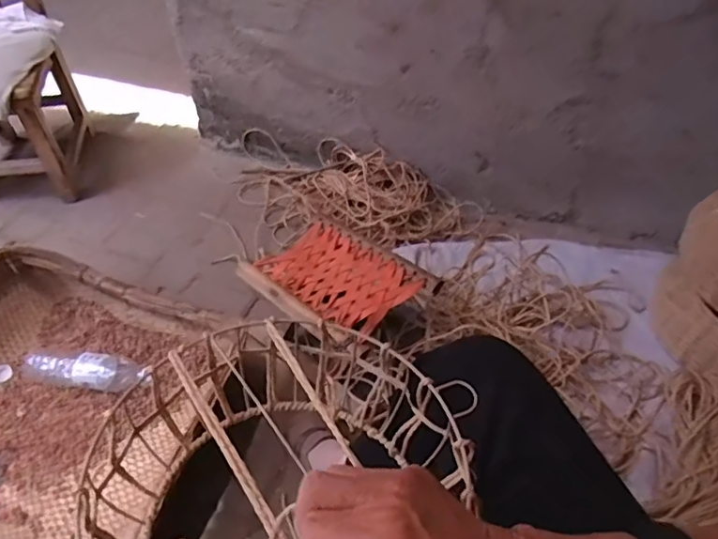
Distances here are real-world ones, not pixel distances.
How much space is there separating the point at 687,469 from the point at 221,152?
1.300 metres

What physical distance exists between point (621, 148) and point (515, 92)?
0.902 feet

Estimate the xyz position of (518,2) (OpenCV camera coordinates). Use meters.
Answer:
(0.295, -0.495, 1.019)

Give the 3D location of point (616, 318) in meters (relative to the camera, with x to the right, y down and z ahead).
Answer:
(0.536, 0.103, 1.151)

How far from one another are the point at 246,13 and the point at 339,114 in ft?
0.982

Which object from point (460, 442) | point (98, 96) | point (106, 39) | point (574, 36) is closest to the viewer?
point (460, 442)

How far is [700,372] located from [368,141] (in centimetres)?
85.5

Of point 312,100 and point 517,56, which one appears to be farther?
point 312,100

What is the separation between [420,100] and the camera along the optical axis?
4.100 feet

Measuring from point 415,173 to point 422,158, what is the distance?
41 mm

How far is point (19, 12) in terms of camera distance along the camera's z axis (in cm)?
131.9

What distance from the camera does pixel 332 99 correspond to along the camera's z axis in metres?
1.292

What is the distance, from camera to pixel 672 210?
129.5 centimetres

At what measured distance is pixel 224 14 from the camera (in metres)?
1.210

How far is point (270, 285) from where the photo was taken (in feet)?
3.068

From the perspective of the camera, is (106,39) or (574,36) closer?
(574,36)

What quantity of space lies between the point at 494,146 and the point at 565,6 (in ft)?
1.089

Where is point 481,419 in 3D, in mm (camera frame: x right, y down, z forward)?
(101, 123, 453)

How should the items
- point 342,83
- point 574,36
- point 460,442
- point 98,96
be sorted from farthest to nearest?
point 98,96
point 342,83
point 574,36
point 460,442

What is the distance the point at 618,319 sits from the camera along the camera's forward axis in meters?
1.149

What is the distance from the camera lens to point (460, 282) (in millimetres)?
1161

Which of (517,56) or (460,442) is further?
(517,56)

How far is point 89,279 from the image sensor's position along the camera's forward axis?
1062 millimetres
